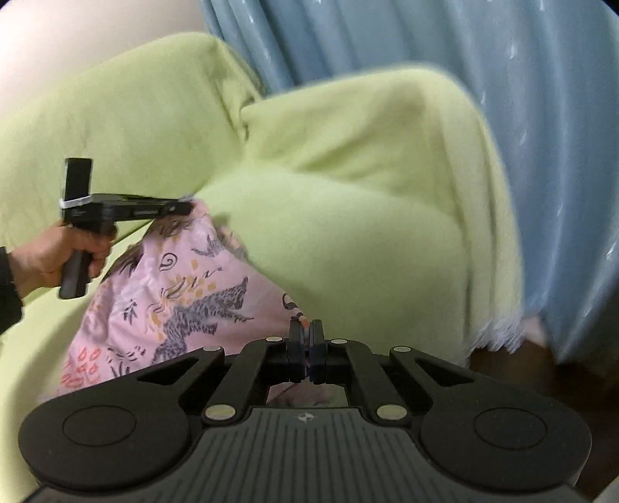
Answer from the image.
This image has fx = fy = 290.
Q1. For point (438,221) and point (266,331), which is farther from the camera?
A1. Point (438,221).

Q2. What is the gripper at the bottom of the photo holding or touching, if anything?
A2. Its jaws appear to be pinching the edge of the pink printed cloth.

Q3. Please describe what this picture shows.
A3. A black gripper is in front of a pink patterned cloth by a light green covered sofa, with a hand holding a black device on the left and a blue curtain behind.

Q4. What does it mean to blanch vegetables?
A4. Boil briefly, then chill in ice water.

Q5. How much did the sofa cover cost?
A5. Can't tell from the photo.

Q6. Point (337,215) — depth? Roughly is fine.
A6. About 362mm.

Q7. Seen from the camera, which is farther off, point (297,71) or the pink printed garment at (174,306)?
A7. Point (297,71).

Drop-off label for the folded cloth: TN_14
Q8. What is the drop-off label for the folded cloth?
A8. The drop-off label is TN_14.

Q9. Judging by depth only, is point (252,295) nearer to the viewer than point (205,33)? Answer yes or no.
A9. Yes.

